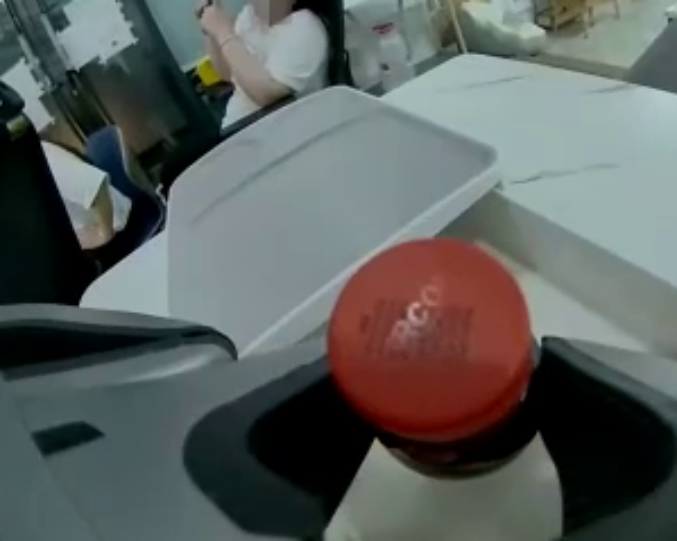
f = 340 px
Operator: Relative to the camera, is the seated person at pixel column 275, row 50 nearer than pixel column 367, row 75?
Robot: yes
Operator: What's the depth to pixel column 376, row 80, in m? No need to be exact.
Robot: 2.23
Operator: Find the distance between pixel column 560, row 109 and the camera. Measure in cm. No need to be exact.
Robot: 27
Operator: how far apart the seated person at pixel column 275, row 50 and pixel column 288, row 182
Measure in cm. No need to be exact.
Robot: 87
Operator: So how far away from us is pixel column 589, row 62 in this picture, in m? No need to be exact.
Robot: 1.77
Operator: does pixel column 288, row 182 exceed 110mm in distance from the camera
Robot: yes
